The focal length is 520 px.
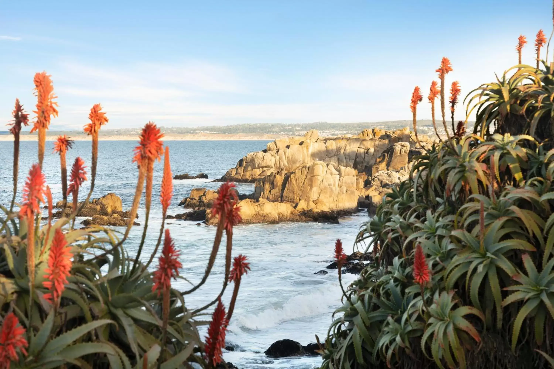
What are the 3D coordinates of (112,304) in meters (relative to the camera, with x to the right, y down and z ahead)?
(-0.67, 0.49, 2.12)

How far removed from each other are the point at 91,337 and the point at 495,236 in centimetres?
274

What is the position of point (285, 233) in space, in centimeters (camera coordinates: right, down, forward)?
(54, 330, 3472)

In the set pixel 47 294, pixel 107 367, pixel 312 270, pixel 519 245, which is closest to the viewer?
pixel 47 294

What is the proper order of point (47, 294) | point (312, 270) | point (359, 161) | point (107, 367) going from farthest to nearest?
point (359, 161) → point (312, 270) → point (107, 367) → point (47, 294)

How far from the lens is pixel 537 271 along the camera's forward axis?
3.63 m

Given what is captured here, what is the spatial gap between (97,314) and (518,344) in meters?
2.96

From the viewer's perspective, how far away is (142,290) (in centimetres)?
216

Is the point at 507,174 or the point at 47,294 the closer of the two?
the point at 47,294

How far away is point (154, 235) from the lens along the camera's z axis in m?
37.5

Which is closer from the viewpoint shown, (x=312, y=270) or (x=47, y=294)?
(x=47, y=294)

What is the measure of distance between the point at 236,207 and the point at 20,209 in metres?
0.82

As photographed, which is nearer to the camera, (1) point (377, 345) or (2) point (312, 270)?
(1) point (377, 345)

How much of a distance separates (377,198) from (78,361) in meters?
40.9

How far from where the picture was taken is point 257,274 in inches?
968

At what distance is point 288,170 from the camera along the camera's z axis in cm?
5066

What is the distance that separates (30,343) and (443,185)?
360cm

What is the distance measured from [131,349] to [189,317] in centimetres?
27

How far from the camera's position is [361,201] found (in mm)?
43531

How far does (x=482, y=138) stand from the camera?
434cm

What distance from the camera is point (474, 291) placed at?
11.6 ft

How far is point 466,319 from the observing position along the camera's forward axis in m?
3.65

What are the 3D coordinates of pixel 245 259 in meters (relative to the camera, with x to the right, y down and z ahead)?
(-0.13, 0.30, 2.07)
